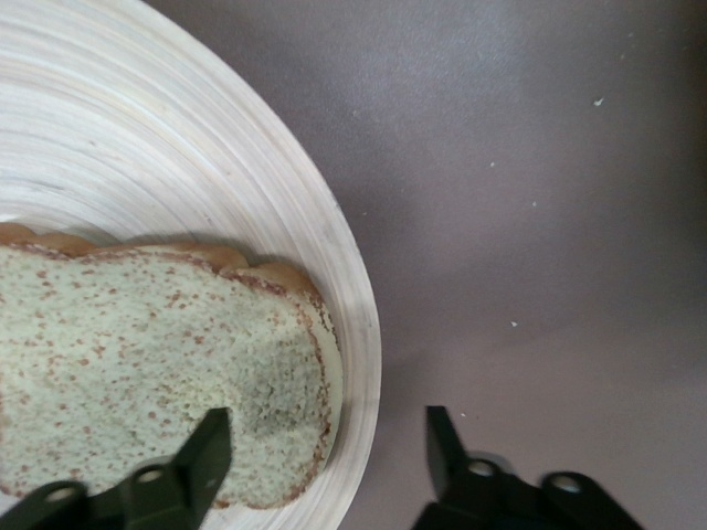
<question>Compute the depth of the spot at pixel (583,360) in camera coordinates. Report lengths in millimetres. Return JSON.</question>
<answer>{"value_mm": 219}</answer>
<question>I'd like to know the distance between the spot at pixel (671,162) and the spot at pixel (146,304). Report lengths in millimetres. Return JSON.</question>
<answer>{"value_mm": 234}</answer>
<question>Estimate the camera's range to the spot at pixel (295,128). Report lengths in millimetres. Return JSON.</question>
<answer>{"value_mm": 180}</answer>
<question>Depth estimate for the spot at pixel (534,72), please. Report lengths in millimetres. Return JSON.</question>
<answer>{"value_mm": 181}</answer>
